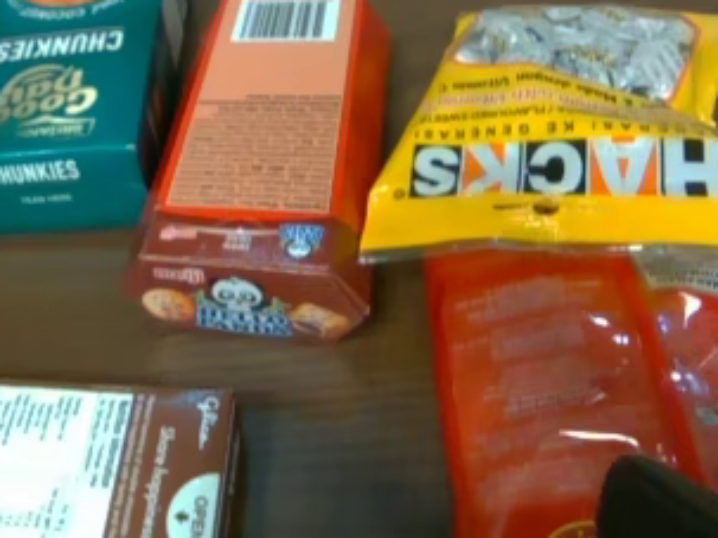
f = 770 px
> What's the range from the camera to the spot at (553,411), in centimeters? Roughly is fine.
21 cm
> Find the distance between the spot at (299,238) and the camera. Report lengths in centimeters. Roughly is fine.
23 cm
> Which of the spot at (46,392) or the spot at (152,342) is the shorter distance from the camera?
the spot at (46,392)
